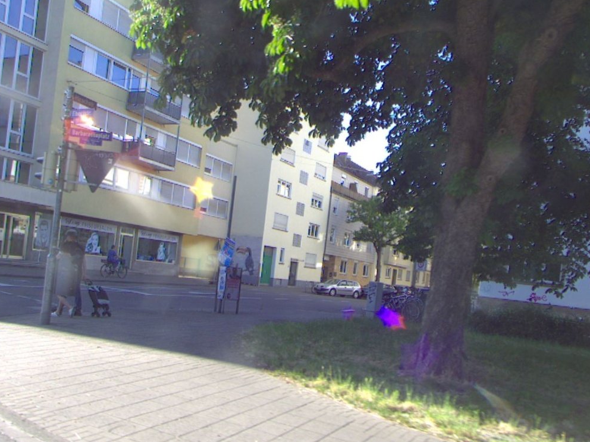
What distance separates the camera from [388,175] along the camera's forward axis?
15891 millimetres

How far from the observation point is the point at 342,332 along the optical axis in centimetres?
1341

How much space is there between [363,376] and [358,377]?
6 centimetres

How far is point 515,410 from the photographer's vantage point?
6689 millimetres

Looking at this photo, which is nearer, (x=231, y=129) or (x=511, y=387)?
(x=511, y=387)

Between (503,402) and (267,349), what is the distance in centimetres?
348

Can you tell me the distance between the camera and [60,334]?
896cm

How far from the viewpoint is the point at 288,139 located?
1228 cm

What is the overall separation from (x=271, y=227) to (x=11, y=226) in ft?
73.5

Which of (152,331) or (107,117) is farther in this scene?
(107,117)

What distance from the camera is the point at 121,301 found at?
56.7 ft

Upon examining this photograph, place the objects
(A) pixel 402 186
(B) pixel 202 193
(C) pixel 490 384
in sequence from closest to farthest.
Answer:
(C) pixel 490 384
(A) pixel 402 186
(B) pixel 202 193

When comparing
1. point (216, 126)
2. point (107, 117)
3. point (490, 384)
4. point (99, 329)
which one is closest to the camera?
point (490, 384)

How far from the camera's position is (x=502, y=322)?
19.5 m

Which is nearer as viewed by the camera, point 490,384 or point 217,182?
point 490,384

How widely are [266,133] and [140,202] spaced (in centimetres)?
2789

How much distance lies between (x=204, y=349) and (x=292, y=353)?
1312mm

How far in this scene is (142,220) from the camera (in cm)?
3830

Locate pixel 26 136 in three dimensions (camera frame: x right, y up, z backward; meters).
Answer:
(-14.87, 4.51, -32.29)

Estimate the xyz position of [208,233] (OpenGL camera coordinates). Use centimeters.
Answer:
(-703, -101, -4704)

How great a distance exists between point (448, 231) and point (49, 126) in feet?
92.6

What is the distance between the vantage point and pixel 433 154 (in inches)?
585

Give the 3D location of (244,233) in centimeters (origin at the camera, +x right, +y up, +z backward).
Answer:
(-420, -101, -4860)
